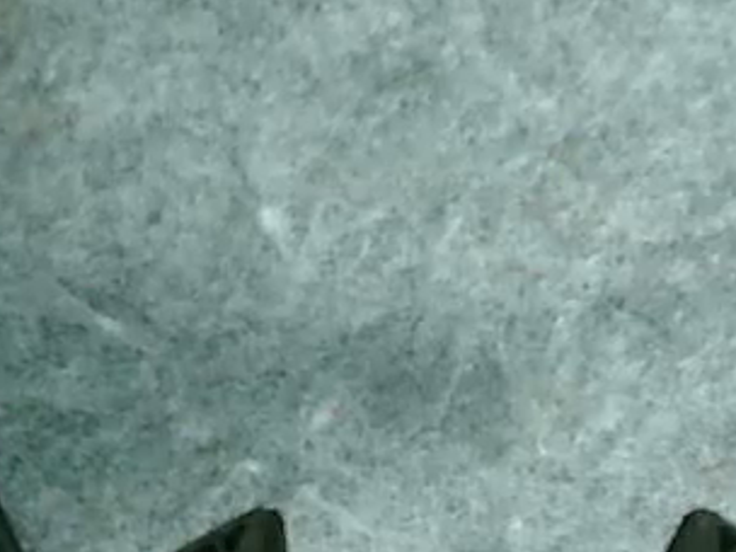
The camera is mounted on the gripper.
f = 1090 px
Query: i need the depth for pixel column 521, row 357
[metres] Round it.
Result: 0.15
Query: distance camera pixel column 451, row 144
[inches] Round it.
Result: 6
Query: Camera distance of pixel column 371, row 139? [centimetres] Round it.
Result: 15
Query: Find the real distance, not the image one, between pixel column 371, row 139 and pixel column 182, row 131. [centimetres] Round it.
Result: 3
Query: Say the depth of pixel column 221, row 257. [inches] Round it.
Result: 6
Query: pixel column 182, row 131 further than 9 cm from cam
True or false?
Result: True.
